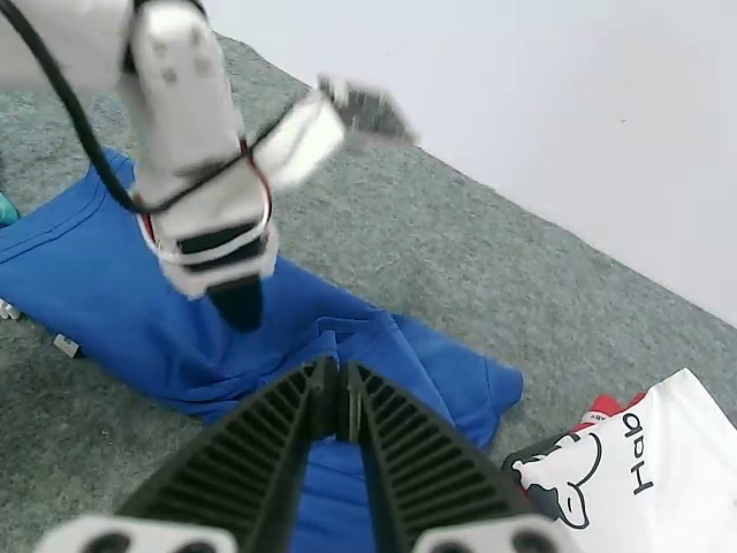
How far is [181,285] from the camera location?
0.219m

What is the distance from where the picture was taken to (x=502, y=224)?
0.553 metres

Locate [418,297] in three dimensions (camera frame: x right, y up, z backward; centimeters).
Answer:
(3.2, -1.8, -43.2)

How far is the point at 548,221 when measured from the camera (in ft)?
1.935

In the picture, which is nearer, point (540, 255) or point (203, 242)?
point (203, 242)

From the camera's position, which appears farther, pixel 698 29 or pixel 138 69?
pixel 698 29

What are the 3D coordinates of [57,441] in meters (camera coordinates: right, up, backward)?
(-0.167, -0.085, -0.269)

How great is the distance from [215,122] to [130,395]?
0.634 ft

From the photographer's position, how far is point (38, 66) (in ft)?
0.448

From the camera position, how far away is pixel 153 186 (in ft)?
0.639

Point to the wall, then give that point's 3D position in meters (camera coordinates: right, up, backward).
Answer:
(554, 104), at (0.175, 0.173, -0.522)

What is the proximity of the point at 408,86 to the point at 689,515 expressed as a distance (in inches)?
18.22

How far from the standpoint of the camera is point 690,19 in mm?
440

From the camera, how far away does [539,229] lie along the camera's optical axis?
22.48 inches

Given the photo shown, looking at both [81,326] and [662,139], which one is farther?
[662,139]

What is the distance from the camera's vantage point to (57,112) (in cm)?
42.6

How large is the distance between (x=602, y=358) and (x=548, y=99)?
259 mm

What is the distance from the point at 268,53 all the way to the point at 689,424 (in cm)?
55.6
